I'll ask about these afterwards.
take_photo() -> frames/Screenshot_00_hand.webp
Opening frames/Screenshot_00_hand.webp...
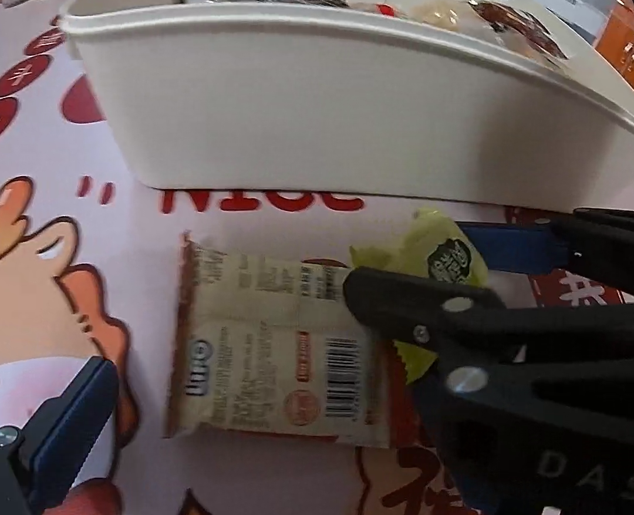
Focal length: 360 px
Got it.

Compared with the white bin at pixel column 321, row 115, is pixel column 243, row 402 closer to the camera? Yes
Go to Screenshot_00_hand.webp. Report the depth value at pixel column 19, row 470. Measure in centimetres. 4.7
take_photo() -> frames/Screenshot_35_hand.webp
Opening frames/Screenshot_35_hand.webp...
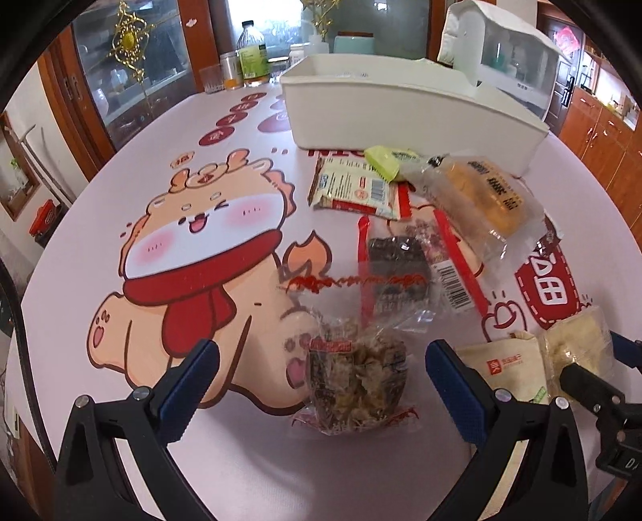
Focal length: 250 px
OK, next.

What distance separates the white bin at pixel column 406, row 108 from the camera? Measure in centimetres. 18.7
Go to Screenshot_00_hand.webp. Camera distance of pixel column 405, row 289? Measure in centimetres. 9.6
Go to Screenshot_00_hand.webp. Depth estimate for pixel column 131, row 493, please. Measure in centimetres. 8.8
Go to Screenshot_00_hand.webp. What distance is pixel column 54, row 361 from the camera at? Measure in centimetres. 10.3
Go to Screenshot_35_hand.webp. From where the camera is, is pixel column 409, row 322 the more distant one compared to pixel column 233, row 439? Yes
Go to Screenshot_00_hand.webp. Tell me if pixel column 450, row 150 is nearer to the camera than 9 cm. No
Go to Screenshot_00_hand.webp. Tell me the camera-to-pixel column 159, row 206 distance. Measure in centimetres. 14.6
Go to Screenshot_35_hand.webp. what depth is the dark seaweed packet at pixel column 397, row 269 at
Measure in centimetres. 13.9
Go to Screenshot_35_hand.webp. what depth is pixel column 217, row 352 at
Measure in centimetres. 10.7
